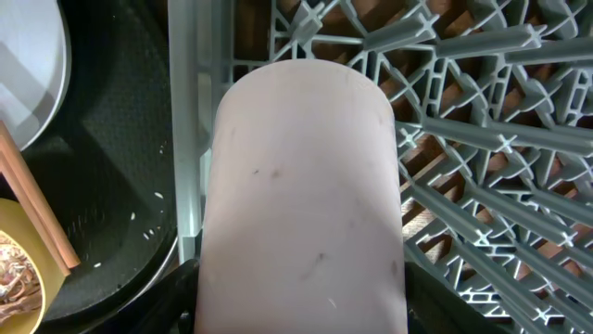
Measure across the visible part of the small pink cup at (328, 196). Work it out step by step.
Actual span ≈ 5.8 cm
Edge pixels: (207, 196), (399, 196)
Span in the image = 399 − 207 = 192 px
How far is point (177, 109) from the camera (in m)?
0.129
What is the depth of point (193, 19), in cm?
12.2
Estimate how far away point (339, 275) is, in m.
0.070
